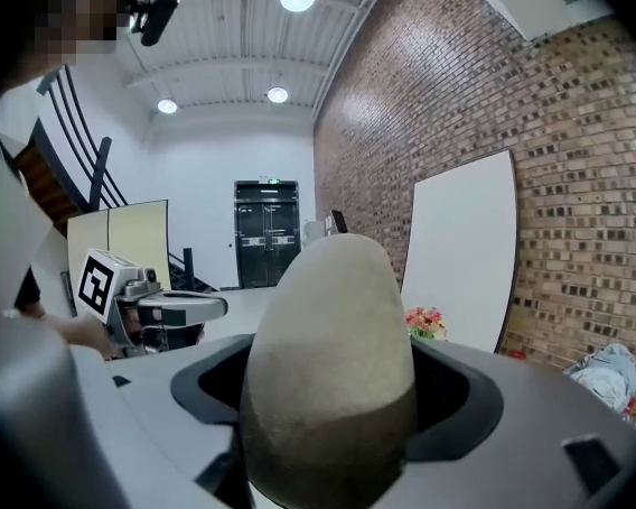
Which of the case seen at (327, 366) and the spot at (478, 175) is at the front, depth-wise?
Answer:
the case seen at (327, 366)
